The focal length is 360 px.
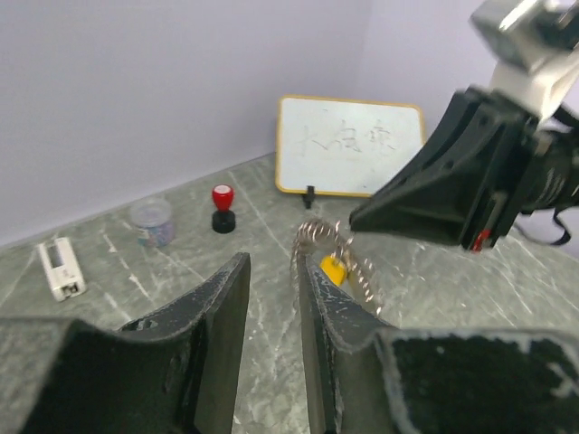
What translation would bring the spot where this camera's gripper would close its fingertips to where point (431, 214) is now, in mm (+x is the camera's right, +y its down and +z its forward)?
(100, -22, 102)

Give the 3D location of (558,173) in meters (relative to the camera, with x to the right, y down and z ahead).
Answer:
(0.177, -0.030, 0.229)

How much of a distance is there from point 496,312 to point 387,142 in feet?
1.198

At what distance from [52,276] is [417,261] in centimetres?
52.6

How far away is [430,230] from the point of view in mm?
264

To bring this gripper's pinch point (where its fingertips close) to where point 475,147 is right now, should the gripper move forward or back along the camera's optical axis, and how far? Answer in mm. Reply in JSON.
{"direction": "forward", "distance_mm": 66}

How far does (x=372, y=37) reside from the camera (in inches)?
31.90

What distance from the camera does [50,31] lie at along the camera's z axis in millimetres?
445

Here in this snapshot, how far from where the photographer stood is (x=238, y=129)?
740 mm

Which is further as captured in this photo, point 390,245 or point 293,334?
point 390,245

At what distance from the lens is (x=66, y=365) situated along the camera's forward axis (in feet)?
0.108

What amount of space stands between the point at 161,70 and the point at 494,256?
63.4cm

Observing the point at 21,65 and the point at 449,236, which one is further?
the point at 21,65

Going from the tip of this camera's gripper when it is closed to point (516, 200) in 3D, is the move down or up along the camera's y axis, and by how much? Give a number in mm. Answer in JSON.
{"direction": "up", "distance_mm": 31}

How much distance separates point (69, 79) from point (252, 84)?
1.066ft

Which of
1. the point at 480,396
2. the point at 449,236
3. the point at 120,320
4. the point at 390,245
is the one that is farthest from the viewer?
the point at 390,245

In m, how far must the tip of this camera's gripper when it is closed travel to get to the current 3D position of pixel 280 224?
0.467

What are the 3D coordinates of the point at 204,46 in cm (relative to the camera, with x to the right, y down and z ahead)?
(-14.2, -29.1, 59.2)

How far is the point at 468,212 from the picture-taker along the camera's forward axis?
24.3 centimetres

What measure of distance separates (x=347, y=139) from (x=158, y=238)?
399mm

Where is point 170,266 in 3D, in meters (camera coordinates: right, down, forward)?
(-0.174, 0.069, 0.520)

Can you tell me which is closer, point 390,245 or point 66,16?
point 66,16

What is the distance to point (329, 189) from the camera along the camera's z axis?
66.2 centimetres

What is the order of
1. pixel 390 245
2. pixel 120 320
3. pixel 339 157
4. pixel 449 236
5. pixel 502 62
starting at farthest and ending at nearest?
pixel 339 157 → pixel 390 245 → pixel 120 320 → pixel 449 236 → pixel 502 62

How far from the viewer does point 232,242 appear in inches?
22.46

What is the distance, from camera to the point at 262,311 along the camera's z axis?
0.472 metres

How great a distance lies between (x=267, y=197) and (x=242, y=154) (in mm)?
159
